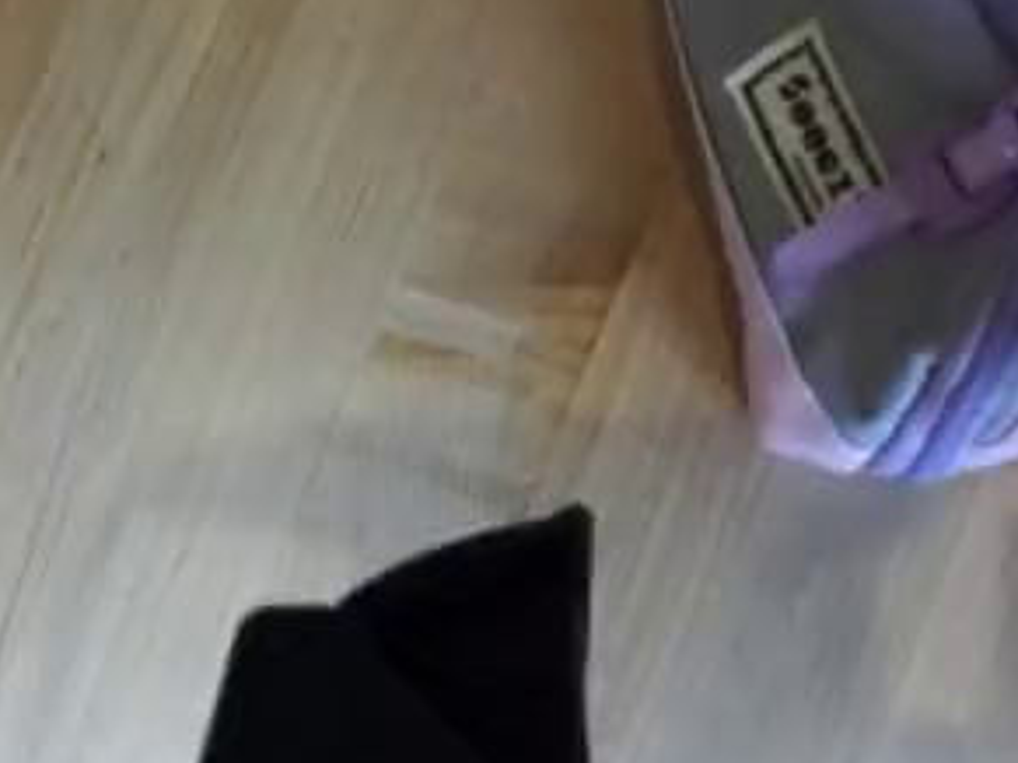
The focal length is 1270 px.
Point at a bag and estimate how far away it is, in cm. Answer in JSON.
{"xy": [946, 141], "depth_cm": 22.1}
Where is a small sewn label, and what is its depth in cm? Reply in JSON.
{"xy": [792, 96], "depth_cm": 24.1}
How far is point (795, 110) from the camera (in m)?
0.24
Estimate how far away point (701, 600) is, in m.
0.28
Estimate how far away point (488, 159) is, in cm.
28.7
